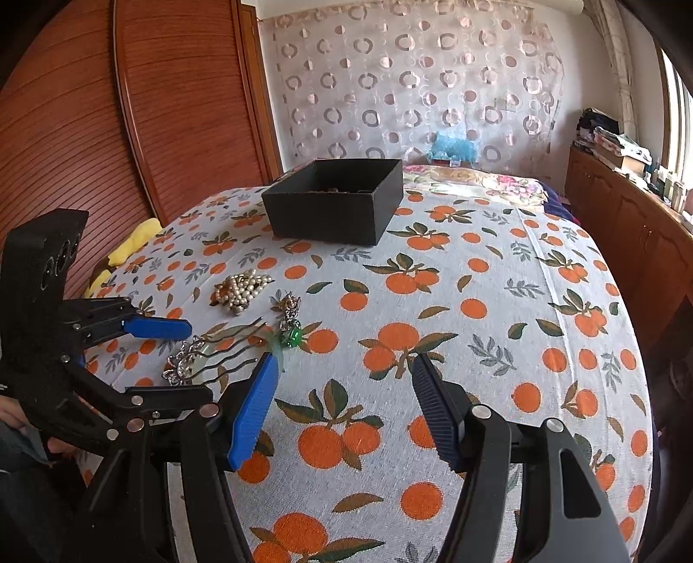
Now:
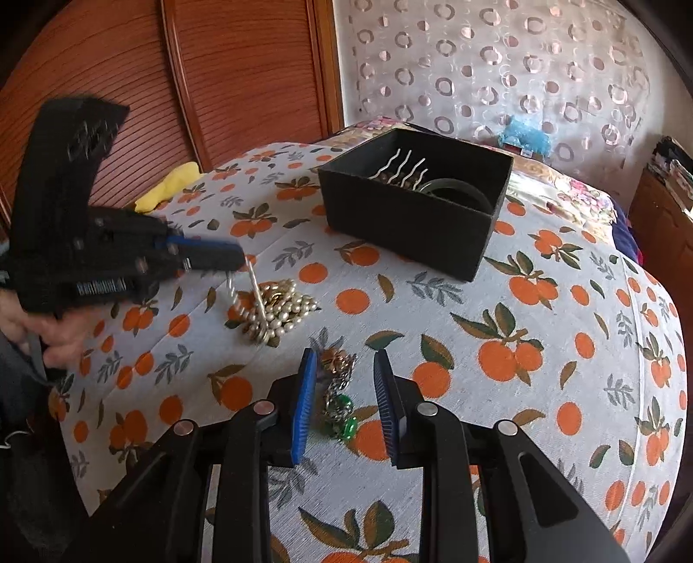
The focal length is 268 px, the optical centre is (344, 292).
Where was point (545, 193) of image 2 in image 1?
[473, 193]
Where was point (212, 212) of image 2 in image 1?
[185, 245]
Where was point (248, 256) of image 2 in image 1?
[220, 264]
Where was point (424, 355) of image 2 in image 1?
[346, 289]
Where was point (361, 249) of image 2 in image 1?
[298, 244]
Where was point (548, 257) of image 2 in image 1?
[441, 221]
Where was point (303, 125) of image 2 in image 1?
[246, 177]
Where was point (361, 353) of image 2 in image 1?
[304, 296]
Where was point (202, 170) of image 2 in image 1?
[162, 224]
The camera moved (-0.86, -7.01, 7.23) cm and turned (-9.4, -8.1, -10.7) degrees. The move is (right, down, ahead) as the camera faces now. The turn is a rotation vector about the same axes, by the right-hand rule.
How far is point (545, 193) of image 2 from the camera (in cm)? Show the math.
In image 1: (473, 193)
Lens distortion: too large to triangulate
Estimated depth ≈ 78.0 cm
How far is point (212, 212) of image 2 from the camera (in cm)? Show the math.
In image 1: (185, 245)
Lens distortion: too large to triangulate
Estimated depth ≈ 27.5 cm
